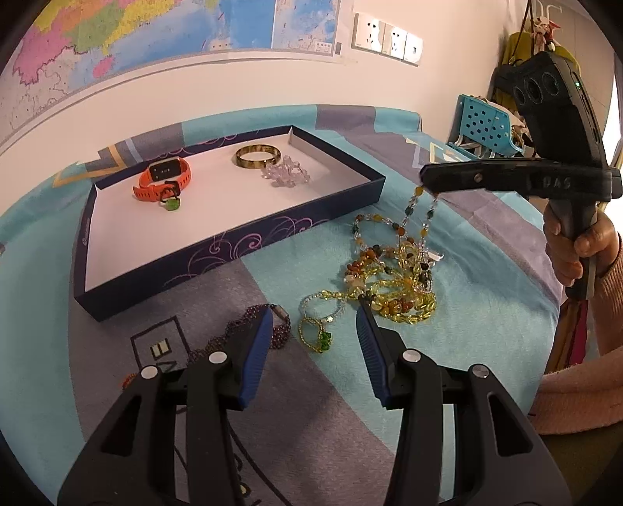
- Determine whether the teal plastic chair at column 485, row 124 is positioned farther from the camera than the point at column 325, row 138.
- yes
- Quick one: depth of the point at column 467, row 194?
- about 0.304 meters
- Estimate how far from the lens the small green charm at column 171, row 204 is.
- about 0.202 meters
